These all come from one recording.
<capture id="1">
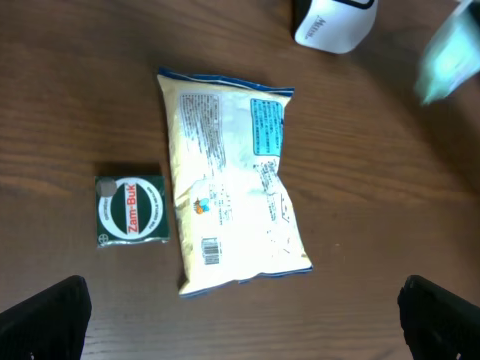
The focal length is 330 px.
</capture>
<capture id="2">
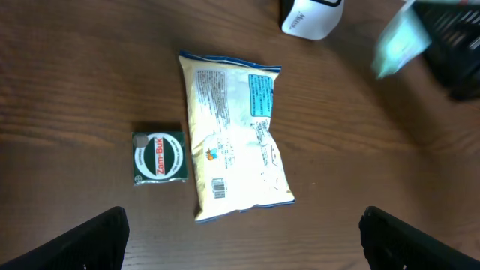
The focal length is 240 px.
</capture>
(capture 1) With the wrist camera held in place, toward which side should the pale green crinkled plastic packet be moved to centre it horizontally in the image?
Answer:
left
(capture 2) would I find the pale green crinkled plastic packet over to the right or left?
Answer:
right
